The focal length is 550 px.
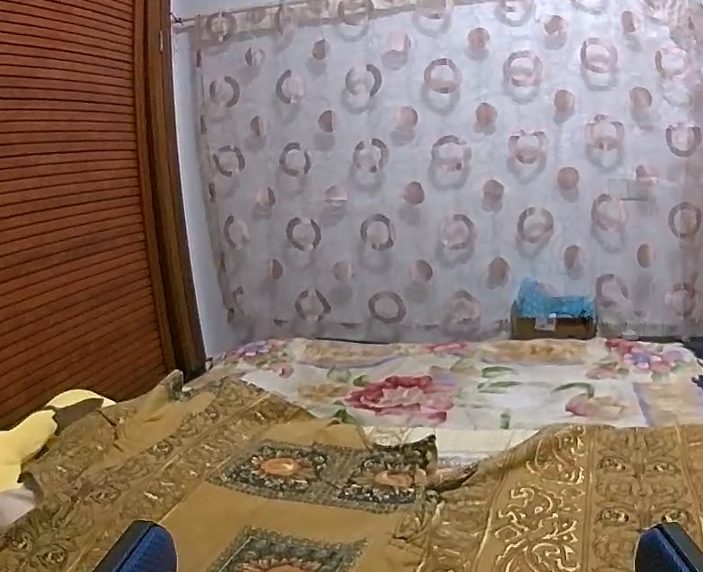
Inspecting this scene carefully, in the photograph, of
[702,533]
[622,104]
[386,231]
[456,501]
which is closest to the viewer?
[702,533]

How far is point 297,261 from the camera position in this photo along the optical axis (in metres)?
2.27

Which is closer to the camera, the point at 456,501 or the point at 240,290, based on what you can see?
the point at 456,501

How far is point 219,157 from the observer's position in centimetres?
229.5

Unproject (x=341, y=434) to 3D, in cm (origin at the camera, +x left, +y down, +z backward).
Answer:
(1.0, 12.6, -46.6)

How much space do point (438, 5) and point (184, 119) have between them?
113.8 cm

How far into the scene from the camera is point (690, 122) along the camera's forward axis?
172.2 cm

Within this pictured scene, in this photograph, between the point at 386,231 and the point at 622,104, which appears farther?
the point at 386,231

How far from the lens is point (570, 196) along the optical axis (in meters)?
1.92

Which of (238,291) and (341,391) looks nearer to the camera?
(341,391)

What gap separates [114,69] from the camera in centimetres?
123.4

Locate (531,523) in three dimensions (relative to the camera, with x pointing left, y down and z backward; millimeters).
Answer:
(-111, 145, -311)

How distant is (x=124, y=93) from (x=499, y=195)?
4.372ft

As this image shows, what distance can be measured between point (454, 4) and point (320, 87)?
1.991 feet

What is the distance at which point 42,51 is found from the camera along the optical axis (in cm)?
99.0

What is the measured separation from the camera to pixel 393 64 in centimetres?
202.4

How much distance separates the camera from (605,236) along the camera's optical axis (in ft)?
6.22

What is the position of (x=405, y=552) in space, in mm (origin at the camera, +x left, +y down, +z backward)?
(-30, 156, -303)

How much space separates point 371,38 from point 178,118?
0.87 metres

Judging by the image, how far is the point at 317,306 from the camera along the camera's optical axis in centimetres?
227.1

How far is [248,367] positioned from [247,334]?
39.26 inches

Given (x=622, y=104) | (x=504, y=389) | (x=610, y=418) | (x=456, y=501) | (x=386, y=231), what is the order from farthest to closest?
(x=386, y=231)
(x=622, y=104)
(x=504, y=389)
(x=610, y=418)
(x=456, y=501)

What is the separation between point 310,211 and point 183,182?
0.59m
